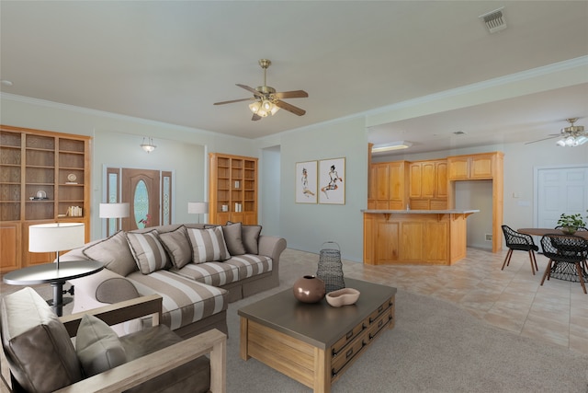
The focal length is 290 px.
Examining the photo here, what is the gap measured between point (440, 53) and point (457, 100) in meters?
1.29

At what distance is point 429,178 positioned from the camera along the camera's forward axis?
7891 mm

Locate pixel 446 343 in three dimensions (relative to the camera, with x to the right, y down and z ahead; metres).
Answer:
(1.32, 1.26, 2.46)

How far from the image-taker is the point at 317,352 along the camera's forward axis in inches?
69.0

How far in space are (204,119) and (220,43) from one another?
300cm

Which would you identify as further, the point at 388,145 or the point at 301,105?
the point at 388,145

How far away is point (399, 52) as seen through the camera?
10.3 feet

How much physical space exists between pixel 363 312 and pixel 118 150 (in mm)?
7106

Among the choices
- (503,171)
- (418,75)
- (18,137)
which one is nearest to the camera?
(418,75)

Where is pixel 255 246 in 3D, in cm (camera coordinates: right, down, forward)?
(-53, 69, 396)

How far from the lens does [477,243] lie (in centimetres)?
737

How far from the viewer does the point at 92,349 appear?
120cm

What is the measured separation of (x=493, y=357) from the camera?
2.25 meters

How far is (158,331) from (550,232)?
5.79 meters

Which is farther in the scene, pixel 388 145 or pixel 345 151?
pixel 388 145

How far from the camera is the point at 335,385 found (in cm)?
192

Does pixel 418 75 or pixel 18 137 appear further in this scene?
pixel 18 137

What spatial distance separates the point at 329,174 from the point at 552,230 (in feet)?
13.0

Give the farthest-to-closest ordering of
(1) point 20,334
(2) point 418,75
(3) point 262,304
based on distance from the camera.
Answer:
1. (2) point 418,75
2. (3) point 262,304
3. (1) point 20,334

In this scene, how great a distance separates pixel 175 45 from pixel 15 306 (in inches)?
108

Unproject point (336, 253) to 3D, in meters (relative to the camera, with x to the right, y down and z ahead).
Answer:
(0.42, 0.55, 2.78)

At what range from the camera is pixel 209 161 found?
6.91 metres

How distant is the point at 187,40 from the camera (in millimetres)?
2896
